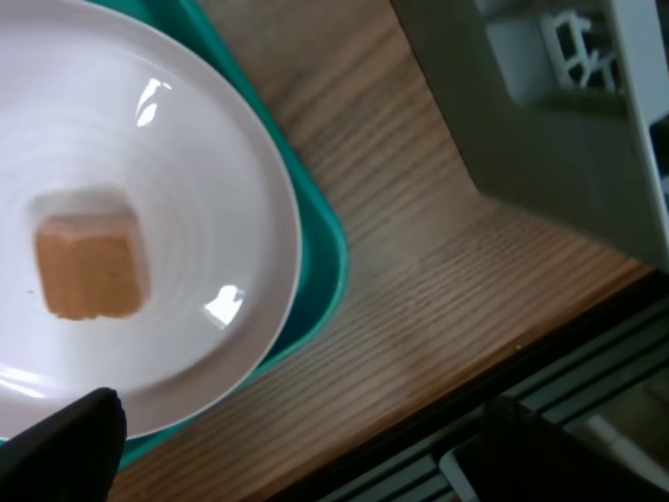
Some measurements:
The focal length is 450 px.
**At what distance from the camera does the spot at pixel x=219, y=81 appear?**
6.4 in.

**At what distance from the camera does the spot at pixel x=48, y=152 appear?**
6.6 in.

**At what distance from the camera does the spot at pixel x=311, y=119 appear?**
7.7 in.

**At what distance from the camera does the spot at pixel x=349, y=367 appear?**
9.9 in.

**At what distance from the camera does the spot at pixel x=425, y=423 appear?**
10.7 in.

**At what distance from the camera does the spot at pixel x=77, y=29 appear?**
5.9 in.

